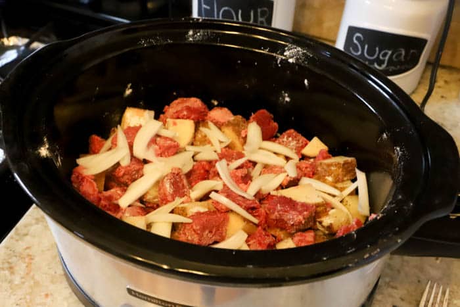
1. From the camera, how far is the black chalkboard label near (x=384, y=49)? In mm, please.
Around 752 millimetres.
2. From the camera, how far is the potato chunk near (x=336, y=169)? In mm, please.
Around 643 millimetres.
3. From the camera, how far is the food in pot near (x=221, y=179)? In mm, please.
Around 634 millimetres.
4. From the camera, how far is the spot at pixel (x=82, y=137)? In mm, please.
Around 645 millimetres.
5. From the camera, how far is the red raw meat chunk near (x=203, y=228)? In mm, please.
Around 576 millimetres.
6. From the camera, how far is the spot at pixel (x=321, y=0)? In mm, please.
Around 845 millimetres.
